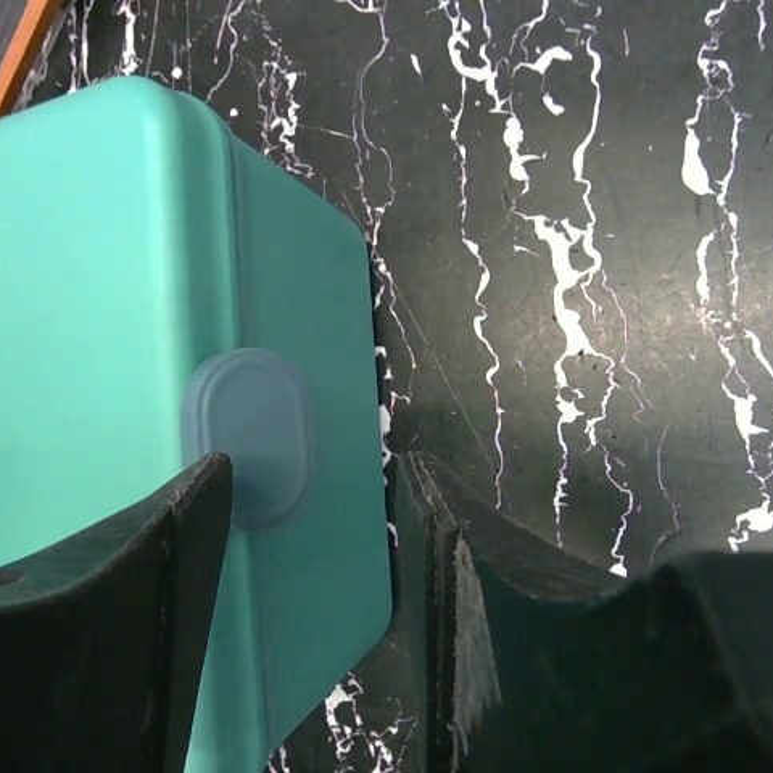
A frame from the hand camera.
Distance between end-effector fingertips and the teal container at (97, 297)? Use a full sentence.
From the fingertips, the distance to the teal container at (97, 297) comes to 78 mm.
